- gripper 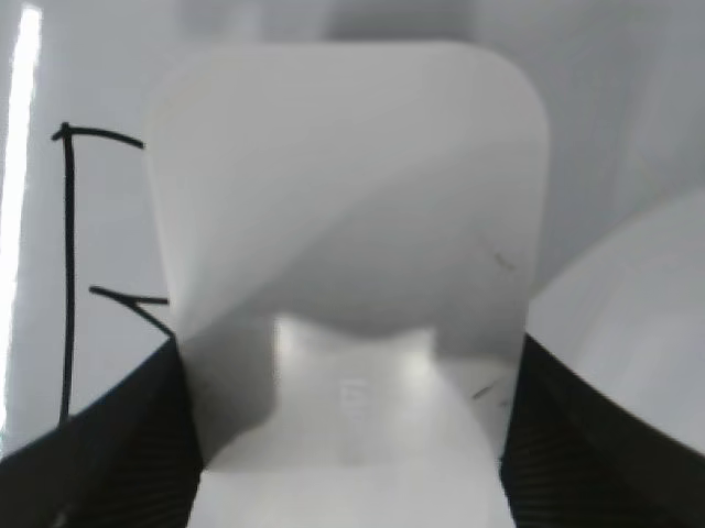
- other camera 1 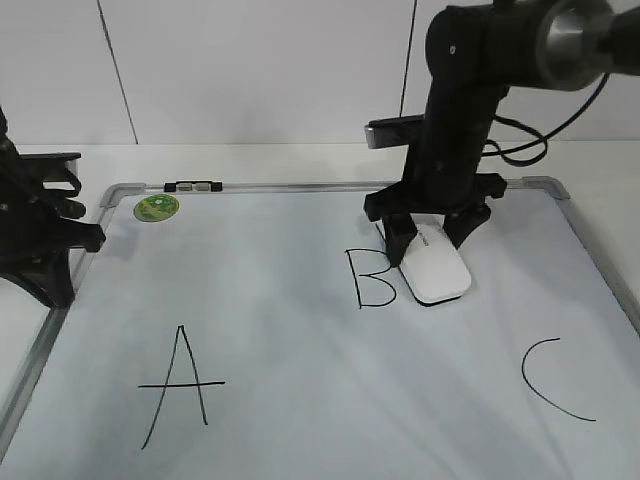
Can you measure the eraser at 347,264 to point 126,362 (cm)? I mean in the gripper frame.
~9.2cm
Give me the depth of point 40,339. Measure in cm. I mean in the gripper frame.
~15.0cm
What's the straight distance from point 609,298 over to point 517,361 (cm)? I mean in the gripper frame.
~5.0cm
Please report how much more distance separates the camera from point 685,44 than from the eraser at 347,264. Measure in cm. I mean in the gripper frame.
~2.6cm
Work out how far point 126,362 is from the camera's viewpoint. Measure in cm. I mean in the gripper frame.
~15.1cm
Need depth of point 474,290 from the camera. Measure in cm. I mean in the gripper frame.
~9.1cm
